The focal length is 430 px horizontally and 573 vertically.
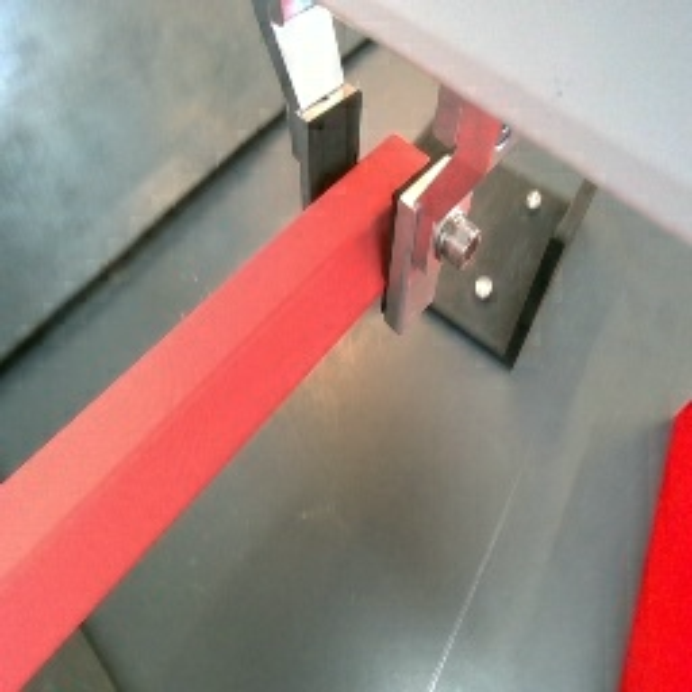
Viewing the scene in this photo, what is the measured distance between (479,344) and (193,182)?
0.208 metres

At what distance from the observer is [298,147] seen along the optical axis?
0.142 m

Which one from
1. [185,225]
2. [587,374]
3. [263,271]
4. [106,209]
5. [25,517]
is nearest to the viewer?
[25,517]

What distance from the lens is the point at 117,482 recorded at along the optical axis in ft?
0.318

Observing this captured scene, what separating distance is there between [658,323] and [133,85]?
349mm

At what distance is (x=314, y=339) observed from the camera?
0.416 feet

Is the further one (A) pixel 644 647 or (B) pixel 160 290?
(B) pixel 160 290

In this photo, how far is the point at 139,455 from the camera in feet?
0.321

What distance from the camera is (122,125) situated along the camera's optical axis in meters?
0.271

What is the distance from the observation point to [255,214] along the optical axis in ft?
0.971

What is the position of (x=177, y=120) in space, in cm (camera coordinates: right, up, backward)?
(-11.1, 11.9, -29.1)

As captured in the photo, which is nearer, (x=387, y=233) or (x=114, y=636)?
(x=387, y=233)

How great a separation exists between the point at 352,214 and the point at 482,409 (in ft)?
0.432

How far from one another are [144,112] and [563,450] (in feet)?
0.974

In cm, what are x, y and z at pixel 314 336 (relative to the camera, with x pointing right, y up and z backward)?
(-0.7, 0.3, -12.7)

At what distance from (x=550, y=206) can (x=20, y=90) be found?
333mm

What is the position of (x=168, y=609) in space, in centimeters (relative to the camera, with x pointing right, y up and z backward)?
(-7.4, -8.5, -18.3)

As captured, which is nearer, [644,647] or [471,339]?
[644,647]

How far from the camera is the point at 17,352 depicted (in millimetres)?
243

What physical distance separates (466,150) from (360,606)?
0.145 meters

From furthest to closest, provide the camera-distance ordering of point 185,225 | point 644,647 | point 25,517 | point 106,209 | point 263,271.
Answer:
point 185,225, point 106,209, point 644,647, point 263,271, point 25,517

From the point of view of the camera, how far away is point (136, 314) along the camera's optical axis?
0.257 meters

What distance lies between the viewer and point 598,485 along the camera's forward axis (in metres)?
0.207
